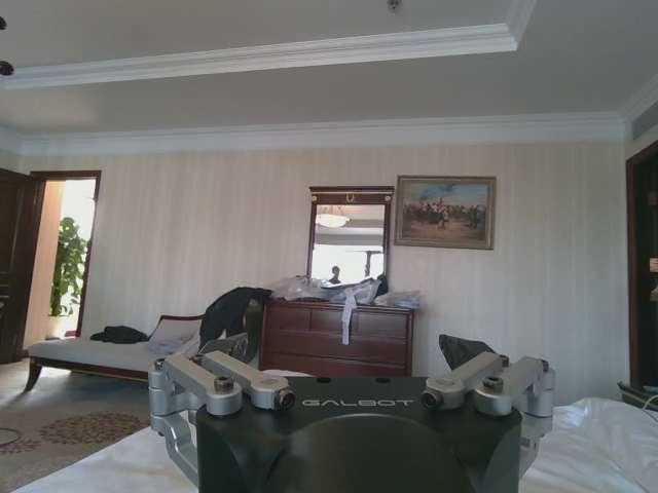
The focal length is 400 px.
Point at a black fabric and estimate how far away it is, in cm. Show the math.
Pixel: (119, 334)
Edges: (93, 334), (145, 334)
Span in pixels = 145 - 93 = 52 px
Physical span ≈ 46.2 cm
Depth = focal length · physical span / span in pixels = 400 · 46.2 / 52 = 355.4 cm
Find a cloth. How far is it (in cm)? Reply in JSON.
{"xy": [222, 317], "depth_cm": 286.4}
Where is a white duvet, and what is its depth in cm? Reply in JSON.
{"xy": [599, 447], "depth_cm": 102.1}
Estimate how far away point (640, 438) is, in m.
0.934
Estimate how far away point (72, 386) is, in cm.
343.4
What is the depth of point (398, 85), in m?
2.968
